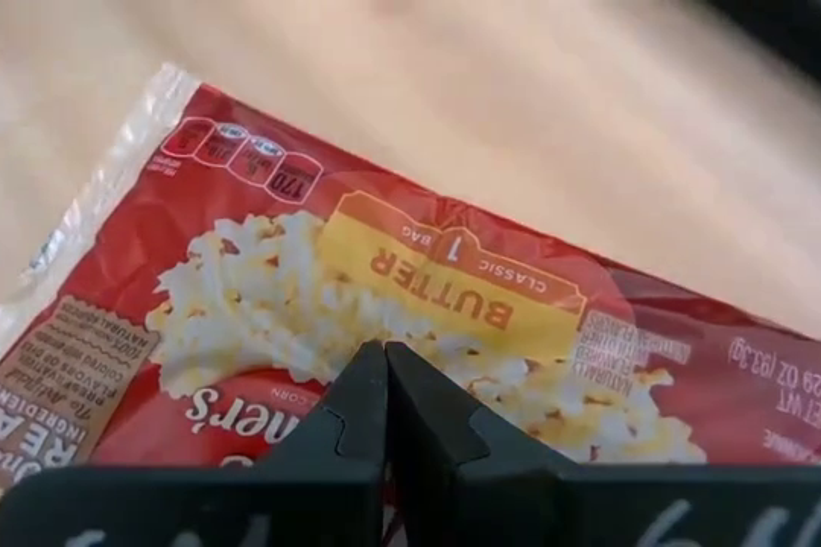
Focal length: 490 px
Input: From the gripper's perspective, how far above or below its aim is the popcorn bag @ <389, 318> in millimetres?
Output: Jog 10mm up.
